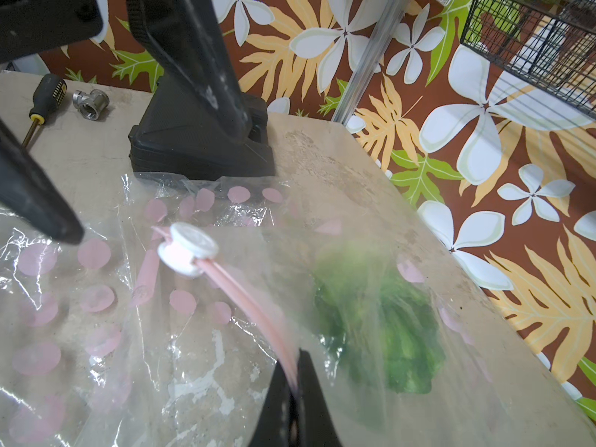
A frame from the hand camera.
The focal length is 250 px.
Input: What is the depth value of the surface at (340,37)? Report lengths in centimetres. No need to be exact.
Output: Somewhere near 62 centimetres.
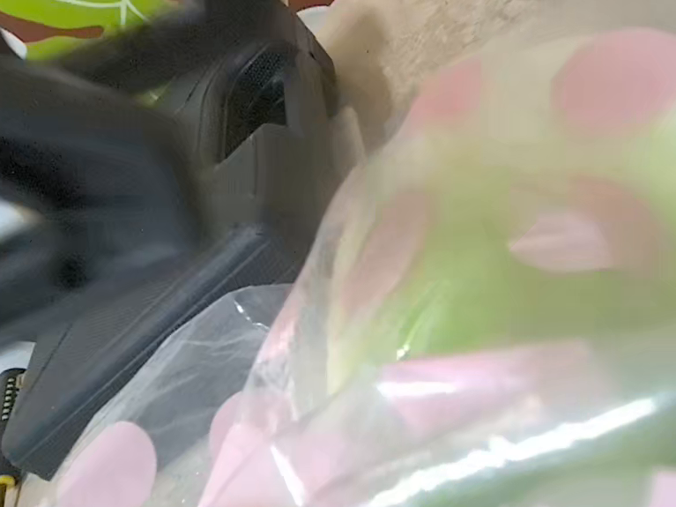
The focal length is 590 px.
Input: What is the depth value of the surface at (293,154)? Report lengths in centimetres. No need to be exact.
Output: Somewhere near 26 centimetres.
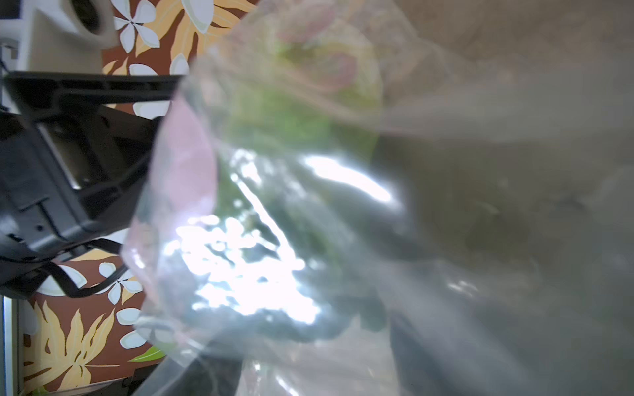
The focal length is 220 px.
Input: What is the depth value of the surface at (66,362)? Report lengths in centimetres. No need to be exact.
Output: Somewhere near 49 centimetres.
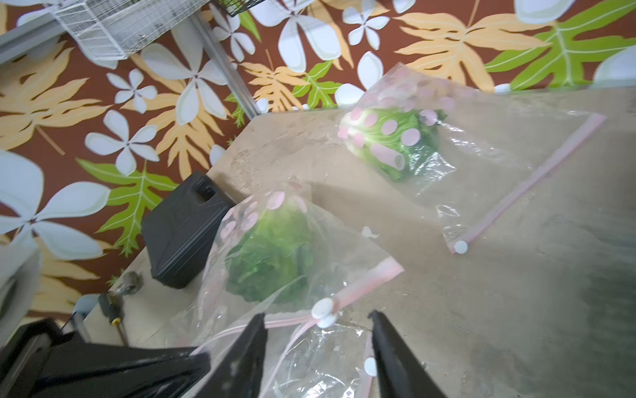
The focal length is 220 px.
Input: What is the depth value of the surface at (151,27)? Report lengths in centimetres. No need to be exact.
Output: Somewhere near 45 centimetres.
